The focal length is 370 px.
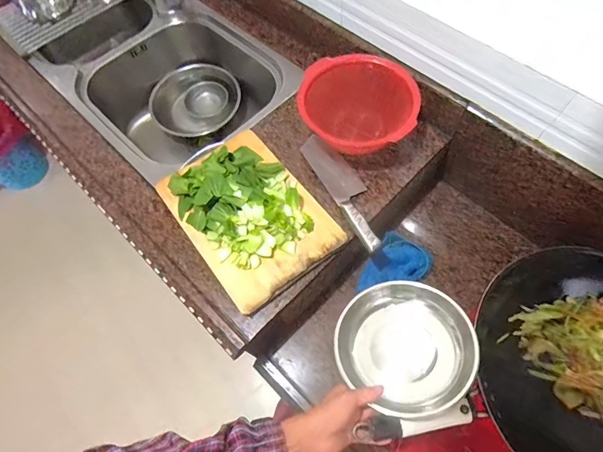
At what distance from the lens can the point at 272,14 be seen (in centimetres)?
83.5

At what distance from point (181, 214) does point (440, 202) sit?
1.786 ft

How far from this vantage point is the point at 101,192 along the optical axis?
2.305 ft

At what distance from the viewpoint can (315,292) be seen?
2.270 ft

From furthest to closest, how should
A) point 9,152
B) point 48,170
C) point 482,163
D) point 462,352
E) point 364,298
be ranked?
point 48,170 > point 9,152 > point 482,163 > point 364,298 > point 462,352

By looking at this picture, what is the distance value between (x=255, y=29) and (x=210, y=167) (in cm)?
40.3

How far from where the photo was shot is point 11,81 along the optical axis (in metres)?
0.802

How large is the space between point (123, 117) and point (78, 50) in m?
0.206

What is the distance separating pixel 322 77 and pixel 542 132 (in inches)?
15.30

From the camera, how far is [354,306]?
0.549 metres

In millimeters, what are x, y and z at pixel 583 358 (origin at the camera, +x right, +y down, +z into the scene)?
(422, 199, 531)

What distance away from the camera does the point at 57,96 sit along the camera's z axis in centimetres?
78.2

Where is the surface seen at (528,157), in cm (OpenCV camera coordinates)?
(39.6, -12.0, 62.5)

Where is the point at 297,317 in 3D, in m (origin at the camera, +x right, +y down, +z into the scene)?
(-0.007, 0.174, 0.702)

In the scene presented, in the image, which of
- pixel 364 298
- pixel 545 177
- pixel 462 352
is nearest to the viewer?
pixel 462 352

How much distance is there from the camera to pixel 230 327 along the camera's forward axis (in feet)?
1.924

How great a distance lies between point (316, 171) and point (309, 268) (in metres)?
0.196

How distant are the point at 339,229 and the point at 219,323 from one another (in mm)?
251

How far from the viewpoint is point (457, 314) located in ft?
1.610

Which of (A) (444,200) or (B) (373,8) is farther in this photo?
(A) (444,200)

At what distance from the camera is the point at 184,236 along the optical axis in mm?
664

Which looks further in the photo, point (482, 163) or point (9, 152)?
point (9, 152)

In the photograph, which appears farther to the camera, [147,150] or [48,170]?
[48,170]
